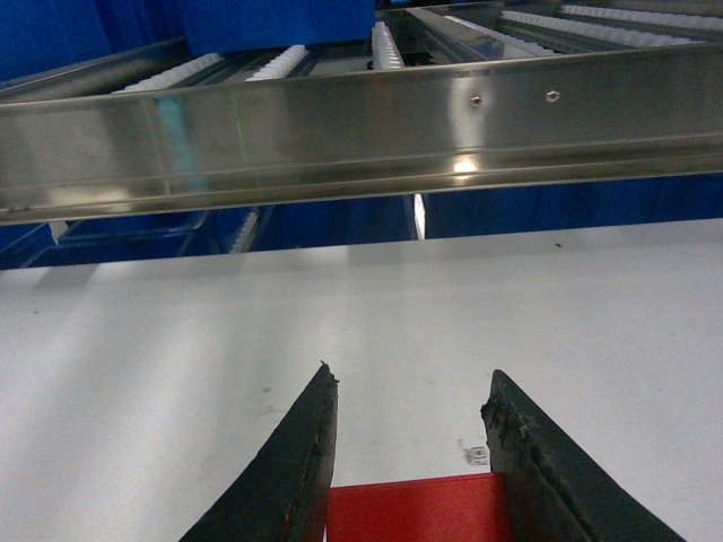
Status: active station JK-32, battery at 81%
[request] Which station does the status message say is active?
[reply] The active station is JK-32.
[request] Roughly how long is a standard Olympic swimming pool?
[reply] 50 metres
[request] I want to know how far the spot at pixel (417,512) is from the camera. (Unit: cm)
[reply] 7.6
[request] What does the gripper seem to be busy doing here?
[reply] Holding or moving an object
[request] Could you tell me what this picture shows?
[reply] A dark two-fingered gripper has a red object between its fingers over a white surface, with a metal frame holding rows of white rollers behind it.
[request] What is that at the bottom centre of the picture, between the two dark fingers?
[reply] A red object with a flat face
